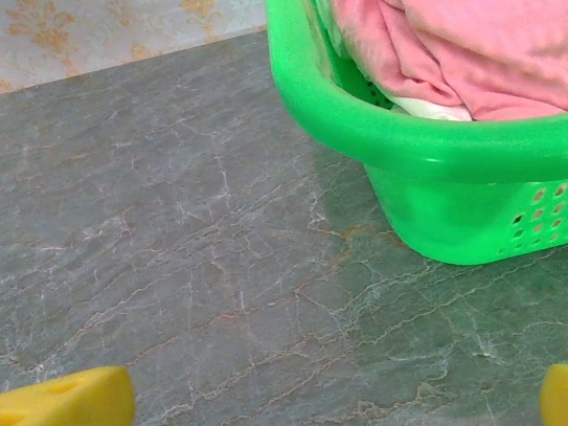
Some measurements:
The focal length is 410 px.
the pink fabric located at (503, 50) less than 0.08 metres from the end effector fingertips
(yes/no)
No.

